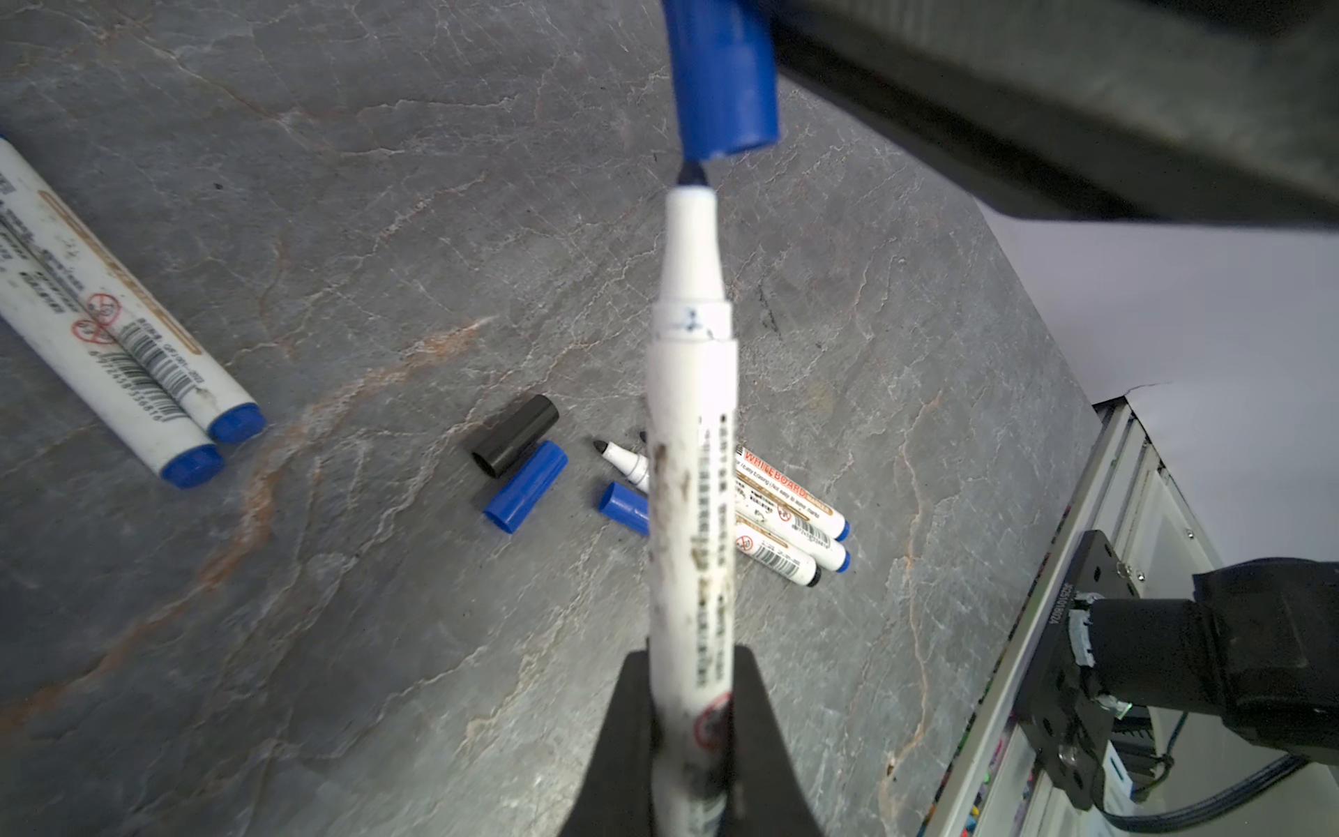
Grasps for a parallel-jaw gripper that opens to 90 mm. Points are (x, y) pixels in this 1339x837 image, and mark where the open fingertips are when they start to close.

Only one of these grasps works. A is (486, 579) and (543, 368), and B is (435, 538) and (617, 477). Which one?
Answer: A

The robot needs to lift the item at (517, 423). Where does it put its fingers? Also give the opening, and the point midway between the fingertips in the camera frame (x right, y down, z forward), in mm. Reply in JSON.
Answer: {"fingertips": [[464, 415], [570, 504]], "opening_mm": 52, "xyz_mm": [-63, 18, 186]}

